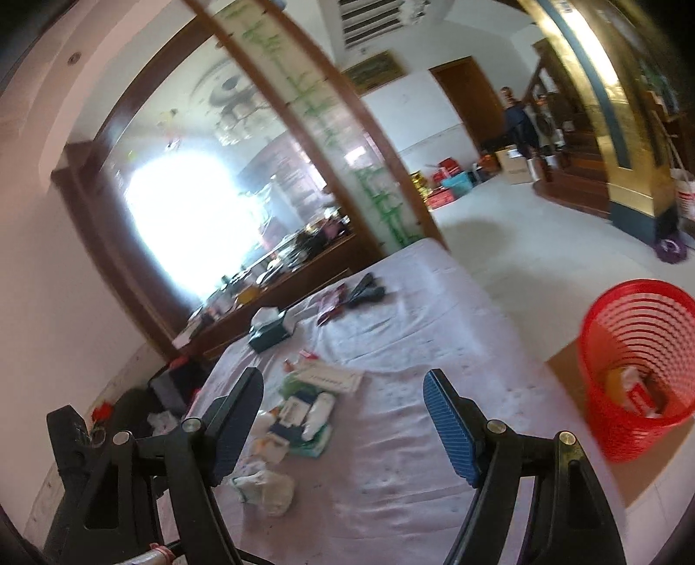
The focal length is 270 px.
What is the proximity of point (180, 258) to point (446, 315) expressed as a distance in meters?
1.81

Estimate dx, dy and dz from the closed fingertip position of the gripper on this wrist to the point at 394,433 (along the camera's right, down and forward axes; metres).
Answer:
(0.067, 0.136, 0.181)

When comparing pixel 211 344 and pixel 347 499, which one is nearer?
pixel 347 499

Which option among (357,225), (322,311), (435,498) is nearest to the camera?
(435,498)

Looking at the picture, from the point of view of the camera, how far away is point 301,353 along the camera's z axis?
0.59m

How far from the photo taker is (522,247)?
1730 mm

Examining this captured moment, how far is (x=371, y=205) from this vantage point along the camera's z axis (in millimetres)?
1110

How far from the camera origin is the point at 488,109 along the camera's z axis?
328.9 centimetres

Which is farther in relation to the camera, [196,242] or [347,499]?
[196,242]

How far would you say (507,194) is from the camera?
2668 mm

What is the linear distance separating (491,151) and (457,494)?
4939 mm

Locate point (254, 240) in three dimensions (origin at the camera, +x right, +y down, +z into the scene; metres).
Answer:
(-0.810, -0.546, 2.337)

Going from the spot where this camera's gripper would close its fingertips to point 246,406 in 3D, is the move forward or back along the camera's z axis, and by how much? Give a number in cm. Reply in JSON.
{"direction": "back", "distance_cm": 3.7}

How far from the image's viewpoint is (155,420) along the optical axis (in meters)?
1.09

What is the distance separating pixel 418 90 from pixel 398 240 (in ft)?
13.09

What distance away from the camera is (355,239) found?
3.398 feet

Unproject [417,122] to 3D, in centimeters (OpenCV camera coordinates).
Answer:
(125.2, -295.0, 359.2)

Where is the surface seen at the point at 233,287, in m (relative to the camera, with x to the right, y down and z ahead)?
(-0.539, -0.064, 1.246)

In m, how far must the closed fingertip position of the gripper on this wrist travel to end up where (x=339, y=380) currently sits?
0.32

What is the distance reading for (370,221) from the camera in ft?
3.76

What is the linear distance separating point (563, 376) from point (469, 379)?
0.724ft

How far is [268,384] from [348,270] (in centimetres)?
61.3

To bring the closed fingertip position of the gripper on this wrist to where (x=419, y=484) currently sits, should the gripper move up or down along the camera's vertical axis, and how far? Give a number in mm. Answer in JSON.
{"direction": "down", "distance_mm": 162}

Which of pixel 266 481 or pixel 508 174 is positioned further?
pixel 508 174

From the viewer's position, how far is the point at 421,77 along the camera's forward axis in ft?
10.37

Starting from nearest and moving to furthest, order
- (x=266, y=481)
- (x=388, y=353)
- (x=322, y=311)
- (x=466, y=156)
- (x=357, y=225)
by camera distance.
1. (x=266, y=481)
2. (x=388, y=353)
3. (x=322, y=311)
4. (x=357, y=225)
5. (x=466, y=156)

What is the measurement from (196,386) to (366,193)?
54.96 inches
